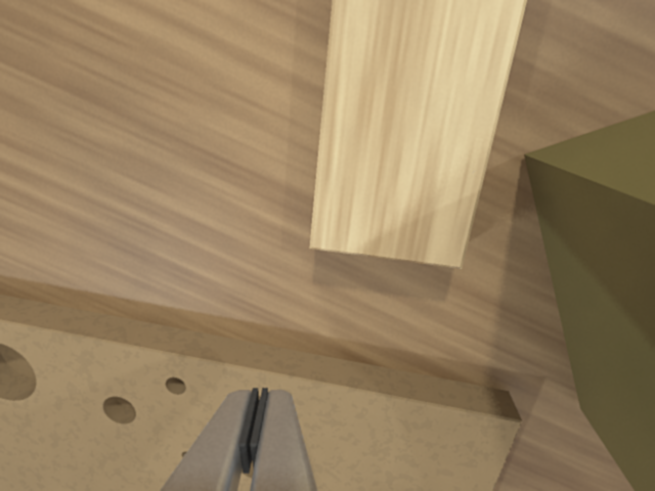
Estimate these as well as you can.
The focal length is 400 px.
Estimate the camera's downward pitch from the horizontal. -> Roughly 69 degrees
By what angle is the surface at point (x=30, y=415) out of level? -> Roughly 0 degrees
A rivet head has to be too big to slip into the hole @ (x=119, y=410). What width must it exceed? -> Roughly 1 cm
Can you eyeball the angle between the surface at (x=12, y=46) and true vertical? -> Roughly 90 degrees
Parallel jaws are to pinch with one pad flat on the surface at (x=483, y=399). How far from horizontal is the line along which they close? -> Roughly 0 degrees
